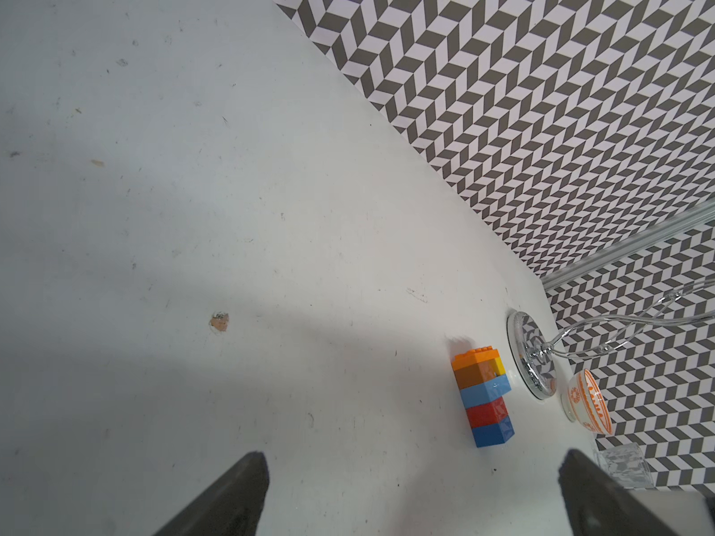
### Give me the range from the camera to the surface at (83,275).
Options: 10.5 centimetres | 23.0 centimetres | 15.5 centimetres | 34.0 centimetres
15.5 centimetres

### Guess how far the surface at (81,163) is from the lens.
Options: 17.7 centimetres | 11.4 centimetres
17.7 centimetres

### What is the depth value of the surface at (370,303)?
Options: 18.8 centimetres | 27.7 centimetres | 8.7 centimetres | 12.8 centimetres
27.7 centimetres

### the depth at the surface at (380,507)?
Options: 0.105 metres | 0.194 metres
0.194 metres

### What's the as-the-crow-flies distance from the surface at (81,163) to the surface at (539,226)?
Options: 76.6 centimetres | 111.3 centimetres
76.6 centimetres

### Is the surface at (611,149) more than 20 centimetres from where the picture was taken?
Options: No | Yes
Yes

